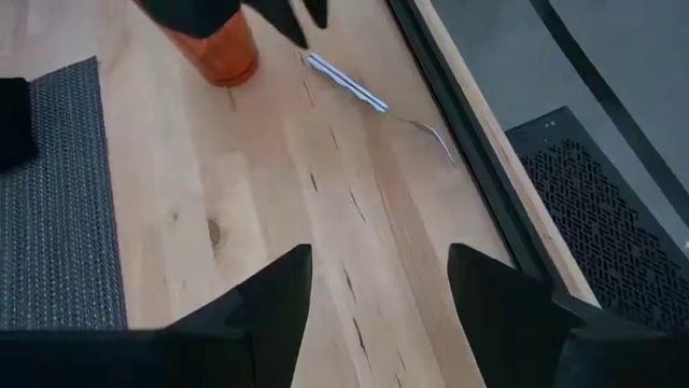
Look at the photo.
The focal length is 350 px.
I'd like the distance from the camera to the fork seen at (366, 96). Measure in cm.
It's about 33.1 cm away.

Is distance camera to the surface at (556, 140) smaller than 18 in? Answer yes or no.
no

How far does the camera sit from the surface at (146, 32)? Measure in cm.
39.9 cm.

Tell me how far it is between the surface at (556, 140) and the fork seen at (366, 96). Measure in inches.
The distance is about 22.2 in.

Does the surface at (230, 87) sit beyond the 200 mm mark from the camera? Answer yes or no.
yes

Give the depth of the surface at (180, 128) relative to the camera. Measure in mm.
348 mm or so.

